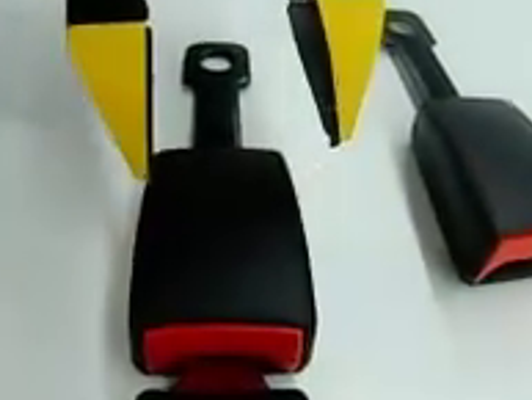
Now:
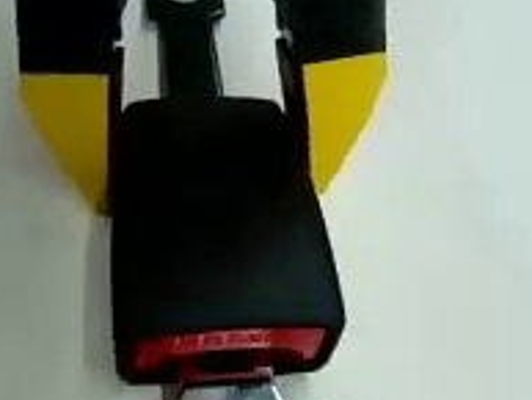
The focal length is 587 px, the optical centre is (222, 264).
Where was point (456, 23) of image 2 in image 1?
out of view
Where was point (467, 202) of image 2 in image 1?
out of view
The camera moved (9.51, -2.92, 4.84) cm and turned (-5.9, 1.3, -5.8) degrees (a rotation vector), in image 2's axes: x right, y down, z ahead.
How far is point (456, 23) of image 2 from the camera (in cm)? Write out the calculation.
In image 1: out of view, so can't triangulate
Depth by eye ~ 21.8 cm
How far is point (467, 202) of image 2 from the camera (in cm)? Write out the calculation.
In image 1: out of view, so can't triangulate
Depth by eye ~ 18.4 cm
